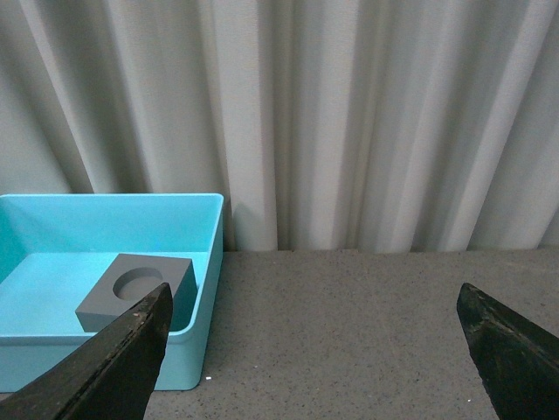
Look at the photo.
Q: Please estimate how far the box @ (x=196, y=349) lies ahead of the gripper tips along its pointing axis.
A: Close to 14.6 cm.
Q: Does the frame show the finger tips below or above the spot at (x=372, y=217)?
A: The finger tips appear below the spot at (x=372, y=217) in the frame.
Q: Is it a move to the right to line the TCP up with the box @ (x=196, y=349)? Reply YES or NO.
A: NO
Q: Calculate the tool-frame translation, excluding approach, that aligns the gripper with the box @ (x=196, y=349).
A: Shift 8.9 cm left and 20.8 cm down.
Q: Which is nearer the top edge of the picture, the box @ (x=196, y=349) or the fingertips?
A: The fingertips are nearer the top of the picture than the box @ (x=196, y=349).
